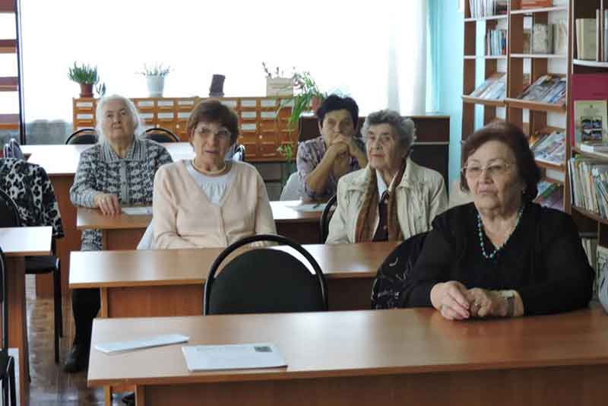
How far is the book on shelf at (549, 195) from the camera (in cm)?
604.7
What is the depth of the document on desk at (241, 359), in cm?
234.8
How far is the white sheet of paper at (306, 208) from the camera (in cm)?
507.4
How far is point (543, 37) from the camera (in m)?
6.473
